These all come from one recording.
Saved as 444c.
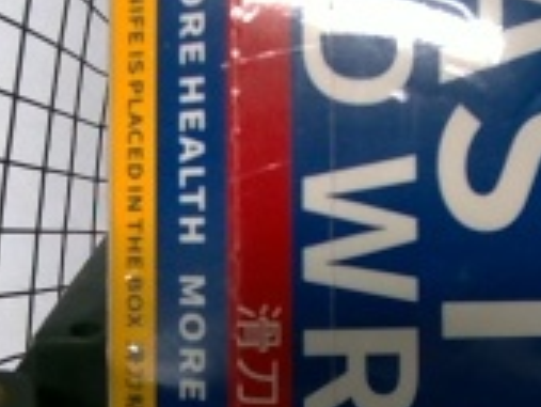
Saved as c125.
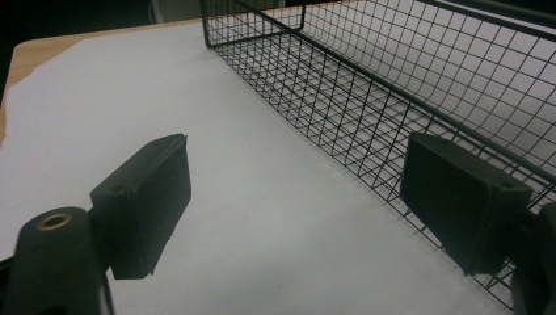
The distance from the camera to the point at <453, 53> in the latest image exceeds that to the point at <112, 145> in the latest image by 17.4 centimetres.
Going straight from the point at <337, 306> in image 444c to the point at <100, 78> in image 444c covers 15.1 centimetres.
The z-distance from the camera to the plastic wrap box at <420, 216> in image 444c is 5.4 centimetres.
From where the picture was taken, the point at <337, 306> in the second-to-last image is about 5.3 centimetres away.
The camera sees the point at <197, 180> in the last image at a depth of 19.9 centimetres.
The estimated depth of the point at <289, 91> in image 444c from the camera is 5.5 centimetres.
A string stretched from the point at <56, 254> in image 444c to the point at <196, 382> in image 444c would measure 14.6 centimetres.
